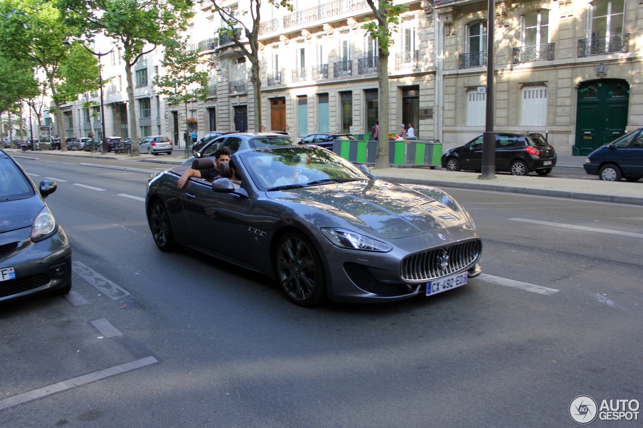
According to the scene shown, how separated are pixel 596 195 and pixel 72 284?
1075cm

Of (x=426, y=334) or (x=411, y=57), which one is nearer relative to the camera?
(x=426, y=334)

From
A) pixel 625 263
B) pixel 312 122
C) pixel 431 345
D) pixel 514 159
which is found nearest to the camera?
pixel 431 345

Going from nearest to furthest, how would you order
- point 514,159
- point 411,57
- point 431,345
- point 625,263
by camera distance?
point 431,345 → point 625,263 → point 514,159 → point 411,57

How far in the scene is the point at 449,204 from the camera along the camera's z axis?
18.1ft

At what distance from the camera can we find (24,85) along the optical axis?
6028 cm

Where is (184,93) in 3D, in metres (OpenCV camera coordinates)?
(-13.51, -11.90, 54.00)

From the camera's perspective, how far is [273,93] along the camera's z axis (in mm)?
42656

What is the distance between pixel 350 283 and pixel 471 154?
1674 centimetres

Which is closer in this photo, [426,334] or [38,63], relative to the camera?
[426,334]

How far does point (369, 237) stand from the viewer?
4.46 m

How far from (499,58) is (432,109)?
15.2 feet

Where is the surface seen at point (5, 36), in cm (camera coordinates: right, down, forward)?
(-2802, -1578, 4875)

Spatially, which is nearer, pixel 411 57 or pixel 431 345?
pixel 431 345

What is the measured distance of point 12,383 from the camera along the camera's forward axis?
3734 mm

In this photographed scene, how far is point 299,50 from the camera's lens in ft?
131

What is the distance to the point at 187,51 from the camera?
37.6 meters

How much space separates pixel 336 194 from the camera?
17.6ft

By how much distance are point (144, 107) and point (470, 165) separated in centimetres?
4972

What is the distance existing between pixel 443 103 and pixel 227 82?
23.0 metres

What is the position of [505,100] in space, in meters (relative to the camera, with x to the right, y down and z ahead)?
(9.44, -5.84, 28.23)

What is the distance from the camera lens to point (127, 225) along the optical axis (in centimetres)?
958

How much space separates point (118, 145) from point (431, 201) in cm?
4972
